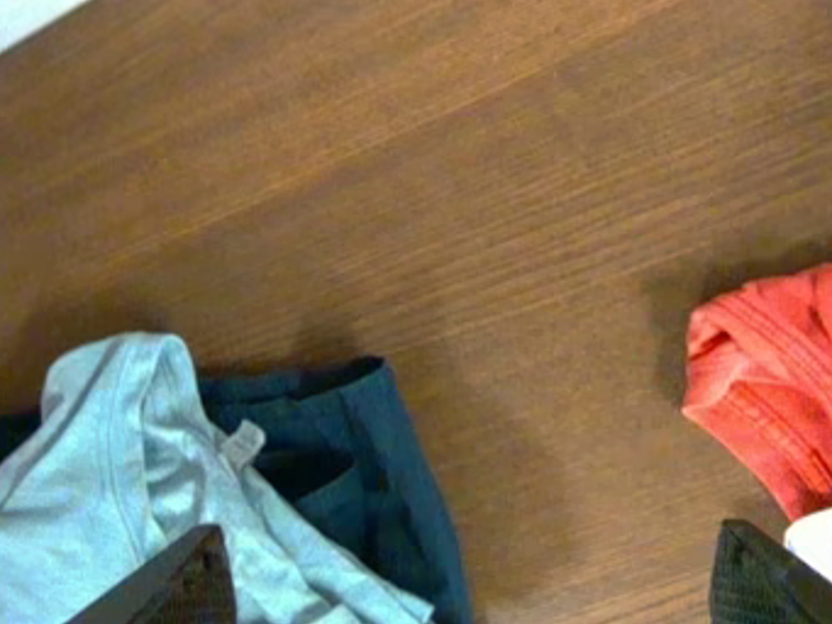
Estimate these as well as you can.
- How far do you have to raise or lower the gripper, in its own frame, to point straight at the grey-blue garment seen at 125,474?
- down by 0.158 m
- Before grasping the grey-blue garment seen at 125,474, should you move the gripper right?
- no
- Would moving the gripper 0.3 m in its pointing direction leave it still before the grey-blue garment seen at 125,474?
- no
